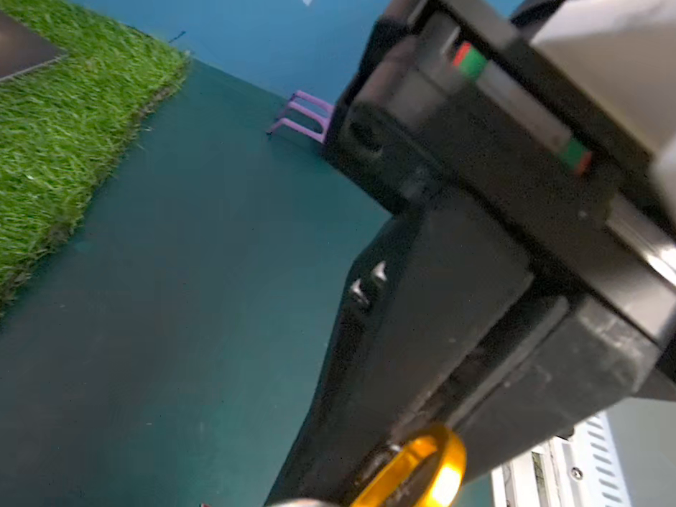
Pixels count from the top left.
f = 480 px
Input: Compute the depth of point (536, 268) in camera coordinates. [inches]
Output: 3.8 inches
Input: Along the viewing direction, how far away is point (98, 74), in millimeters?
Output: 448 millimeters
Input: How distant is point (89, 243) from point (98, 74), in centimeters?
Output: 18.8 centimeters
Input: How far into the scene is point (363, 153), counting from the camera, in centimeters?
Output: 10.4 centimeters
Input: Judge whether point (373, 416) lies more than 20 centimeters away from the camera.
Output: No
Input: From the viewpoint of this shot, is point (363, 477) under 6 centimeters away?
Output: No
